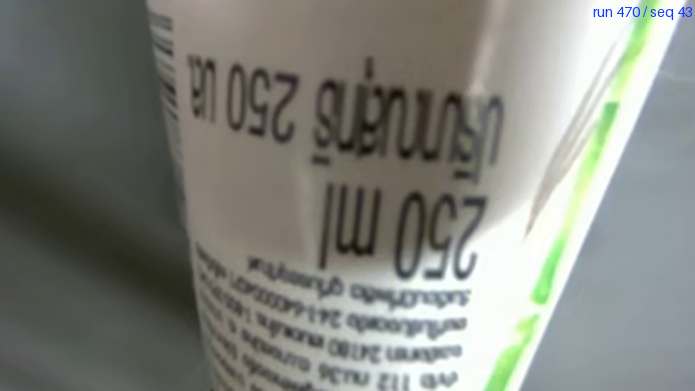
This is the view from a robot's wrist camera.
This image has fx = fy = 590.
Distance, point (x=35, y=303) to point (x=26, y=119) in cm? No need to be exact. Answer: About 5 cm.
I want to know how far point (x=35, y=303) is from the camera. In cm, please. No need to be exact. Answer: I'd estimate 14 cm.
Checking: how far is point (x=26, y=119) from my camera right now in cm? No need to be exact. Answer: Approximately 13 cm.
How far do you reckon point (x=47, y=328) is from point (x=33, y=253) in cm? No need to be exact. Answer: Approximately 2 cm.
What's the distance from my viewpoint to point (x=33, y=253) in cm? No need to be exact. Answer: Point (x=33, y=253) sits about 14 cm away.
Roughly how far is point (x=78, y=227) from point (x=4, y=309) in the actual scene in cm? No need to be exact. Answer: I get 3 cm.
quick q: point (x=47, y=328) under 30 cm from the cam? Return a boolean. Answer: True
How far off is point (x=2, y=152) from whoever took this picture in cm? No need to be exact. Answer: The camera is 13 cm from point (x=2, y=152).
